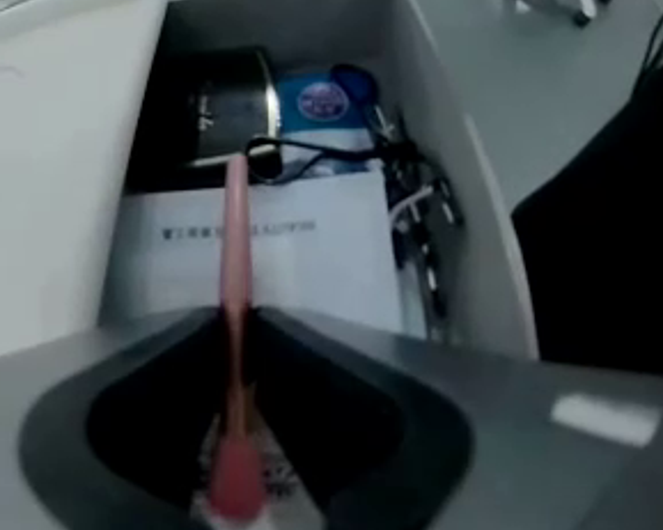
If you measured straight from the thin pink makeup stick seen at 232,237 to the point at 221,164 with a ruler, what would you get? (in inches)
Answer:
Close to 1.2 in.
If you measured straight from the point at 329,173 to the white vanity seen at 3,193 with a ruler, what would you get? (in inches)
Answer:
Close to 4.7 in.
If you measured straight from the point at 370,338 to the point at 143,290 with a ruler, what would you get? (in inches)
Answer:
Close to 3.3 in.
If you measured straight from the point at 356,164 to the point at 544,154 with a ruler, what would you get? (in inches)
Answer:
Close to 45.3 in.
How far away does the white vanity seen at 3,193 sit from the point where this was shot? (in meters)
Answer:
0.080 m.
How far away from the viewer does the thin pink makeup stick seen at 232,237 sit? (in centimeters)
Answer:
Somewhere near 12.2 cm.
